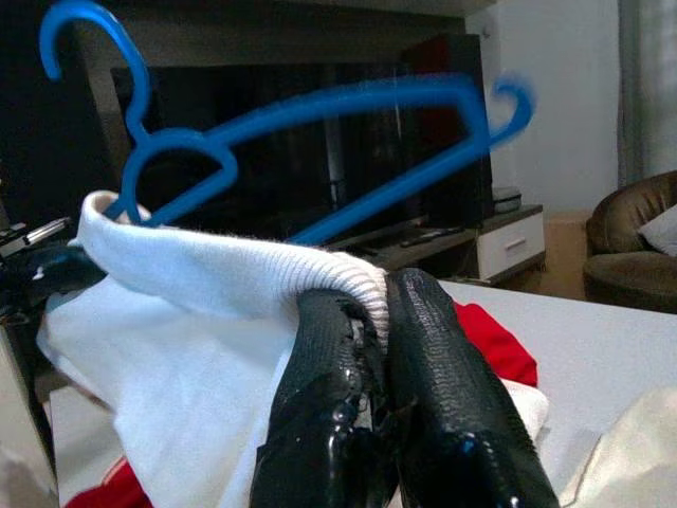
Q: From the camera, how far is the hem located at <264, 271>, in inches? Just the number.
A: 3.7
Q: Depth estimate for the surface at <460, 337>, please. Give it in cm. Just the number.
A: 7.0
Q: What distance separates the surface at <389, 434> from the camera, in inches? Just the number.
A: 2.5
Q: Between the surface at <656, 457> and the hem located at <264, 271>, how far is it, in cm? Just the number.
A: 34.2
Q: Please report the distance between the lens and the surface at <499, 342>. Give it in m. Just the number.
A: 0.502
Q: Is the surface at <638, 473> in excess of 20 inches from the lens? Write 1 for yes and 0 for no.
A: 0
